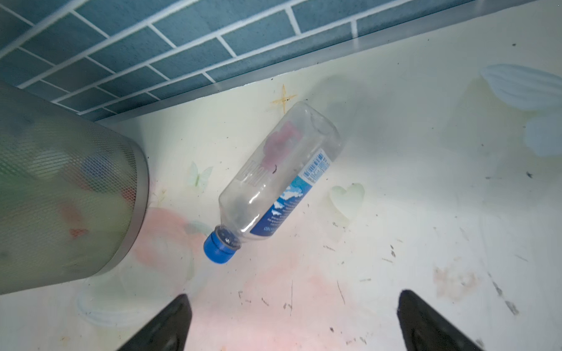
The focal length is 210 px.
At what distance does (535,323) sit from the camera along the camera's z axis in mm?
131

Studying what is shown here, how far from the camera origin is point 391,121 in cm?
20.3

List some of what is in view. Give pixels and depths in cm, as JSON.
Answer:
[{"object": "bin", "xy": [52, 198], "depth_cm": 23.0}, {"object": "desk", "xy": [425, 214], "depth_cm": 17.3}]

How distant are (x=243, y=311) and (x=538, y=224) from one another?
0.862 feet

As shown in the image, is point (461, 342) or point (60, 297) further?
point (60, 297)

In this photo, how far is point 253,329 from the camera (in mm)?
213

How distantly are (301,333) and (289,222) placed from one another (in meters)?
0.097

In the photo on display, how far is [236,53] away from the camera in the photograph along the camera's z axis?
0.293 metres

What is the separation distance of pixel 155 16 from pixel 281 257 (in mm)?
283

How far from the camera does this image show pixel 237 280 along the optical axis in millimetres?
233

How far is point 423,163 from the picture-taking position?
18.3cm

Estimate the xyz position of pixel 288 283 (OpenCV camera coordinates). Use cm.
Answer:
(0.8, 10.2, 20.9)

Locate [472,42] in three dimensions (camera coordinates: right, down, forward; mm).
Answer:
(176, -115, 188)

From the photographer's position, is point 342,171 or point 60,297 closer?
point 342,171

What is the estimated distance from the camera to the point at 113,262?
31.1cm

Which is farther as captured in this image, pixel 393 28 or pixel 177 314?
pixel 393 28

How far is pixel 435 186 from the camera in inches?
6.89

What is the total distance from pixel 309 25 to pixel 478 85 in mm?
179
